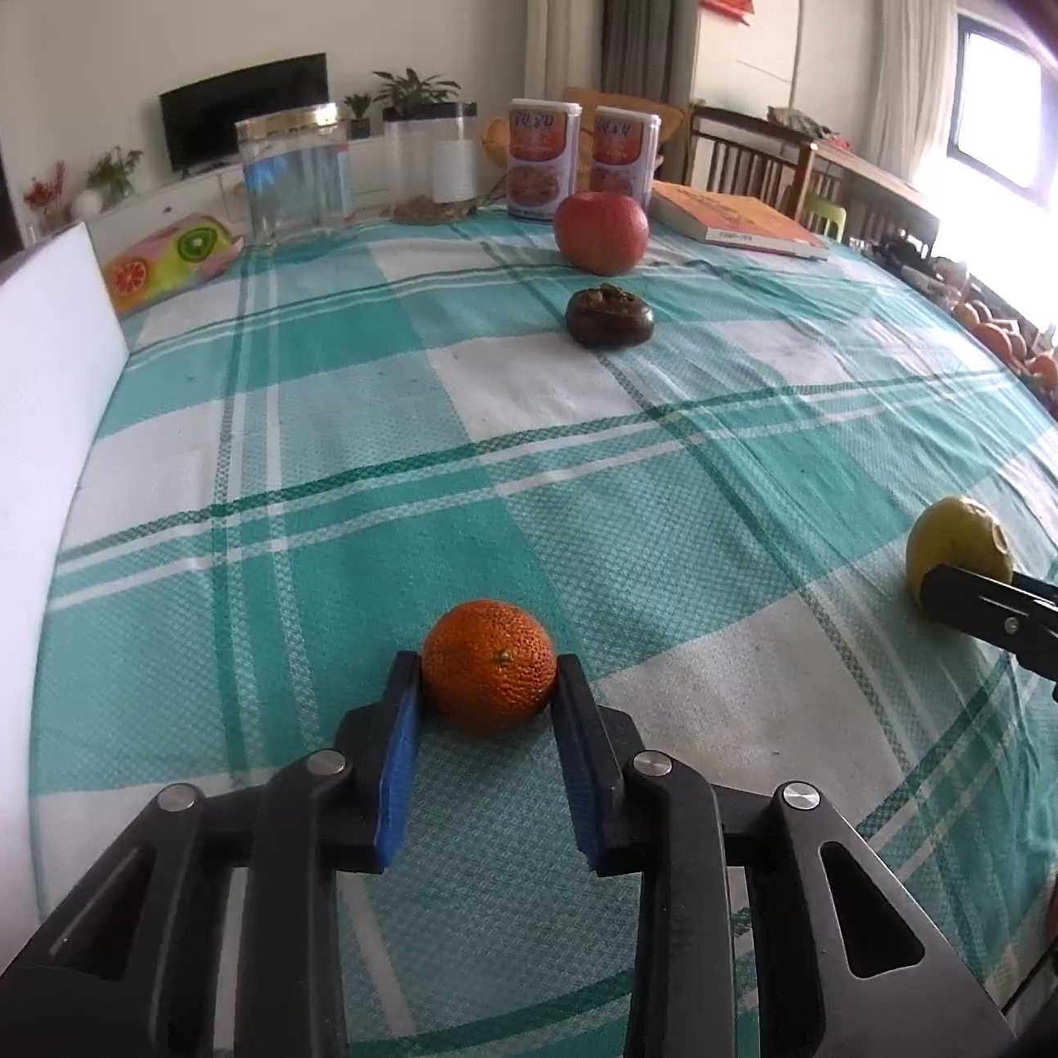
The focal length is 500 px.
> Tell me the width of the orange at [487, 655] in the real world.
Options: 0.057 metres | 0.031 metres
0.031 metres
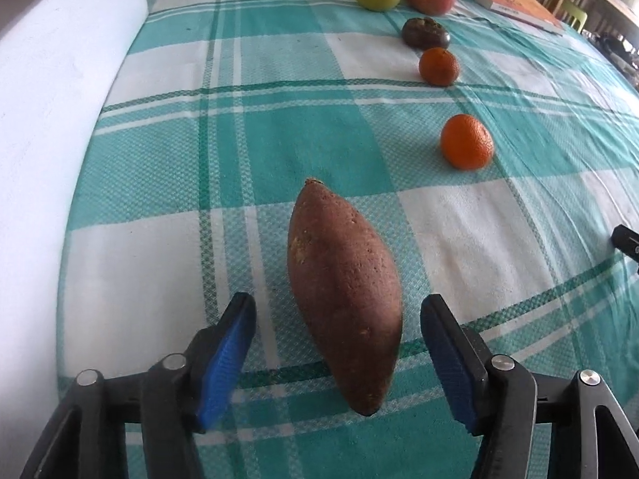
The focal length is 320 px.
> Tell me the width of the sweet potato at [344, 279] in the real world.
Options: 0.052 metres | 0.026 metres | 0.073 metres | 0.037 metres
0.037 metres
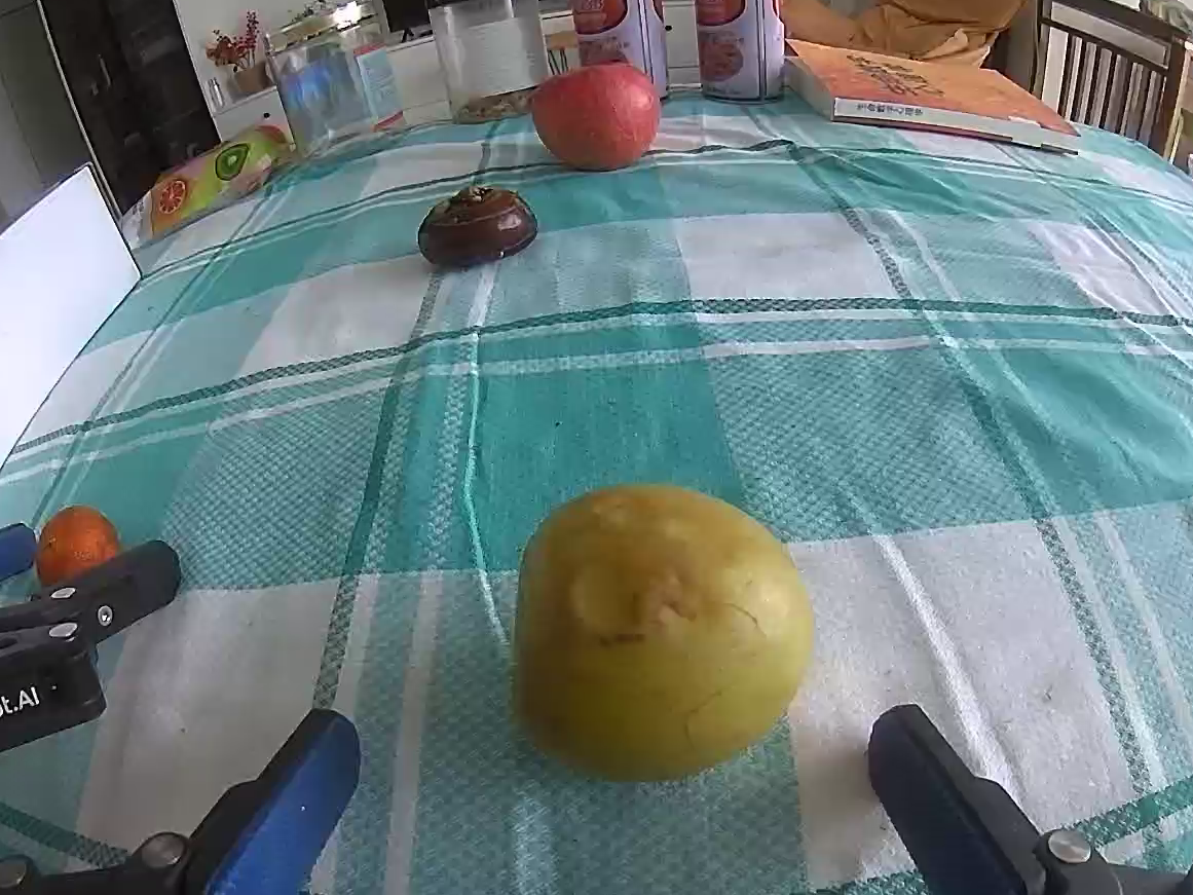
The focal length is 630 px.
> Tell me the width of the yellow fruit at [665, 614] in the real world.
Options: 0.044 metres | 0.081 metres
0.044 metres
